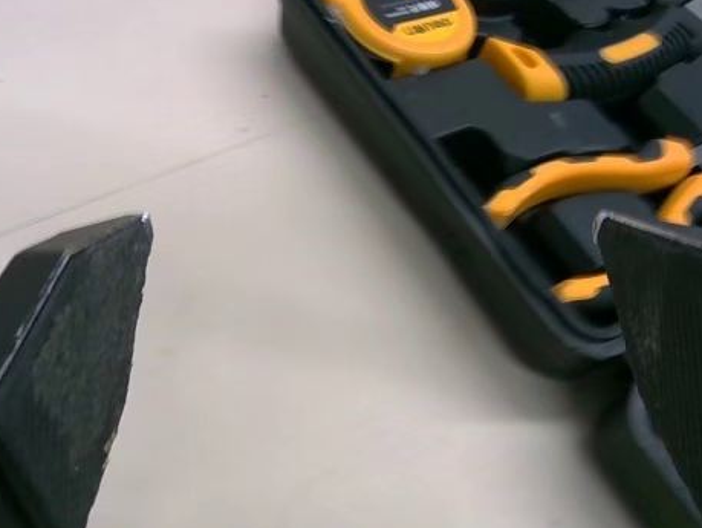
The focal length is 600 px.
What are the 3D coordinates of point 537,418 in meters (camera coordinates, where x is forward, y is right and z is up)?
(0.172, 0.053, -0.044)

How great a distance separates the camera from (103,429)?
76 mm

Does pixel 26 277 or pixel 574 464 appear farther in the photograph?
pixel 574 464

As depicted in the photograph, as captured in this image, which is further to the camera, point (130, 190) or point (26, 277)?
point (130, 190)

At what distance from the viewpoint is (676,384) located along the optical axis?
76mm

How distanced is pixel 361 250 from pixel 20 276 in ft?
0.491

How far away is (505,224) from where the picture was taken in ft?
0.631

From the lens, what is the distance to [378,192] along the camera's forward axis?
229mm

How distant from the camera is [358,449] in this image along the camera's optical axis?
16.3cm

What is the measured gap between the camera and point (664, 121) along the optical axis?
23.9 cm

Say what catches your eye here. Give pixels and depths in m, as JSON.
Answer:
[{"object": "tape measure", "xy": [409, 16], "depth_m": 0.235}]

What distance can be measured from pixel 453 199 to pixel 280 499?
0.104 metres

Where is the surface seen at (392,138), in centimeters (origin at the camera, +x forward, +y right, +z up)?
(21.3, 1.4, 4.4)

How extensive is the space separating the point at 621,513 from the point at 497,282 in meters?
0.071

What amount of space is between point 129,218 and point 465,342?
123mm

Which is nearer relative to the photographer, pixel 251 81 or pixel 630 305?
pixel 630 305

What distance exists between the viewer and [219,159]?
0.761 feet

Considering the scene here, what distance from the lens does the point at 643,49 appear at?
249 millimetres
